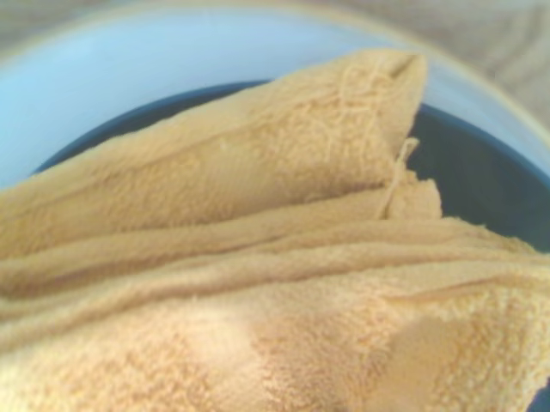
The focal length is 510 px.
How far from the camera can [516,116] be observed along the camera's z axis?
6.11 inches

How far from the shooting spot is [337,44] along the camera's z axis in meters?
0.157

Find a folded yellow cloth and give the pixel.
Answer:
[259, 284]

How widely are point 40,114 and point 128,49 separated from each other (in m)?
0.033

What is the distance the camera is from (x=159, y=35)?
0.156 meters

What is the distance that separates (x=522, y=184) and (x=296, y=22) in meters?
0.084

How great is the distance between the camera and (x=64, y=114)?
15.8 cm

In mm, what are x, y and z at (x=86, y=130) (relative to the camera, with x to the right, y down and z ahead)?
(-60, -24, 158)

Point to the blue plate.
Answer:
(481, 172)

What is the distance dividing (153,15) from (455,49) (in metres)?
0.092

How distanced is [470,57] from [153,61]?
96 mm

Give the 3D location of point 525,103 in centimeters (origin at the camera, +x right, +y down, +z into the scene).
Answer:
(7.4, -3.2, 15.7)

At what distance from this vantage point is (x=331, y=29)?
6.16 inches

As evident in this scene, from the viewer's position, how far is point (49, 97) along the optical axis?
0.158 metres

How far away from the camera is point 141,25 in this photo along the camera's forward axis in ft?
0.511

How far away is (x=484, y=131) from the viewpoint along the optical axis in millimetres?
156
